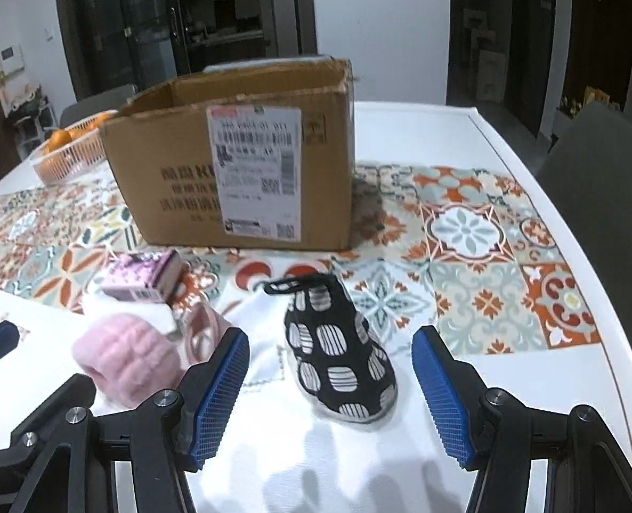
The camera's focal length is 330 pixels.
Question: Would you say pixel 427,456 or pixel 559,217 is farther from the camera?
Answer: Pixel 559,217

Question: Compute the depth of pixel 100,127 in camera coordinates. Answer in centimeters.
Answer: 23.9 centimeters

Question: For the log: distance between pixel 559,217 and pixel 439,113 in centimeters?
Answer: 37.2 centimeters

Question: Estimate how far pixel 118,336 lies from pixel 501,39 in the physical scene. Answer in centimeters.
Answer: 387.7 centimeters

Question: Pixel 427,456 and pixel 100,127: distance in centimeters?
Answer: 36.6 centimeters

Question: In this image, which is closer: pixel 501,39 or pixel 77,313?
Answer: Pixel 77,313

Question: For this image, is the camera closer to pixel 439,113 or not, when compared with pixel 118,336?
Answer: No

